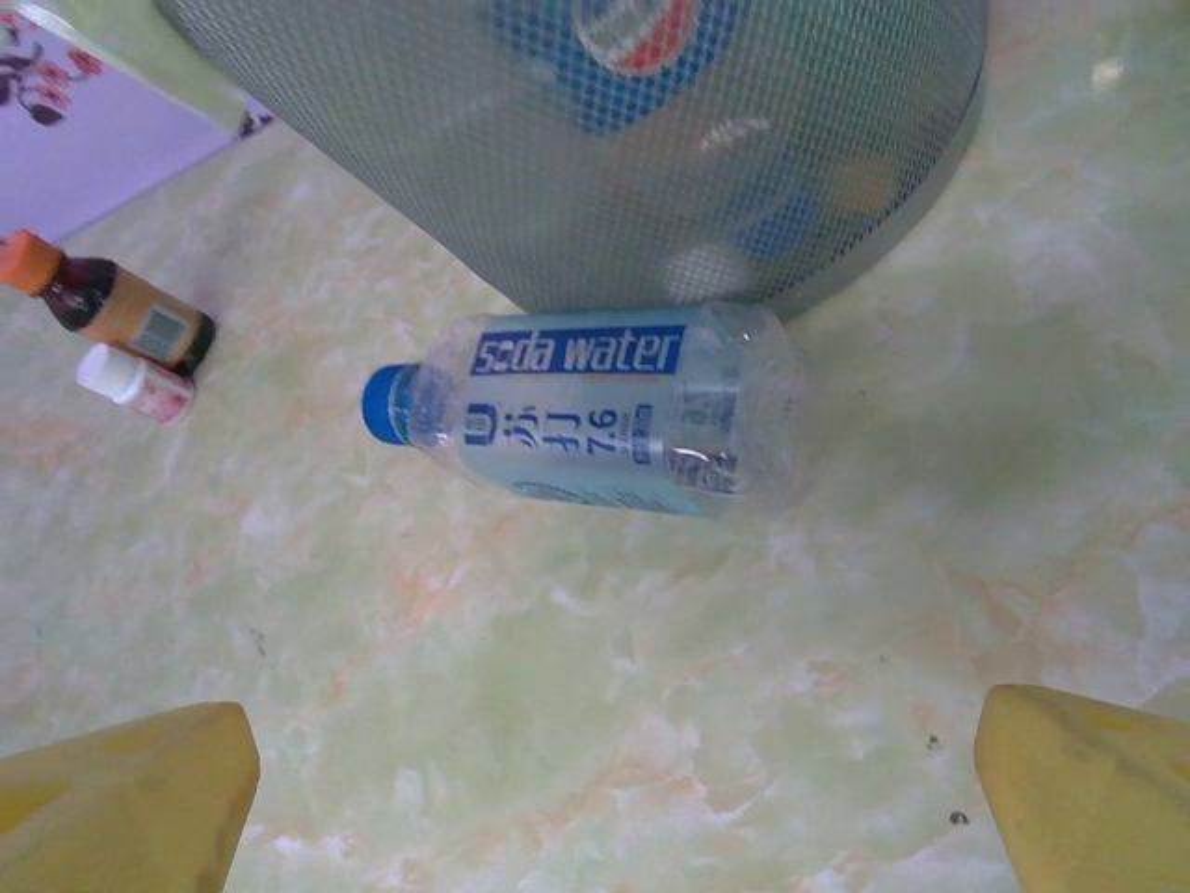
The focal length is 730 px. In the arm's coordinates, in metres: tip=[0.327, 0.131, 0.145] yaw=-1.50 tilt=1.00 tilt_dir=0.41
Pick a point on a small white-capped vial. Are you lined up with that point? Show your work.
Small white-capped vial: at (136, 382)
Going straight down, the gripper lands at: (838, 775)
Error right in the picture ≈ -0.331 m
Error up in the picture ≈ 0.206 m
Picture right, in the arm's axes = (cos(yaw), sin(yaw)) = (cos(-1.50), sin(-1.50)) = (0.071, -0.997)
Picture up, in the arm's axes = (-sin(yaw), cos(yaw)) = (0.997, 0.071)
Move = error right × picture right + error up × picture up = -0.331 × (0.071, -0.997) + 0.206 × (0.997, 0.071) = (0.182, 0.345) m
New position = tip + move = (0.327, 0.131) + (0.182, 0.345) = (0.509, 0.476) m
Distance to move = √(0.182² + 0.345²) = 0.390 m
Lined up (within 0.02 m)? 0.390 ≥ 0.02, so no
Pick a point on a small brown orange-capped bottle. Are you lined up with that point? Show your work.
Small brown orange-capped bottle: at (112, 307)
Going straight down, the gripper lands at: (838, 775)
Error right in the picture ≈ -0.325 m
Error up in the picture ≈ 0.237 m
Picture right, in the arm's axes = (cos(yaw), sin(yaw)) = (cos(-1.50), sin(-1.50)) = (0.071, -0.997)
Picture up, in the arm's axes = (-sin(yaw), cos(yaw)) = (0.997, 0.071)
Move = error right × picture right + error up × picture up = -0.325 × (0.071, -0.997) + 0.237 × (0.997, 0.071) = (0.213, 0.341) m
New position = tip + move = (0.327, 0.131) + (0.213, 0.341) = (0.540, 0.472) m
Distance to move = √(0.213² + 0.341²) = 0.402 m
Lined up (within 0.02 m)? 0.402 ≥ 0.02, so no
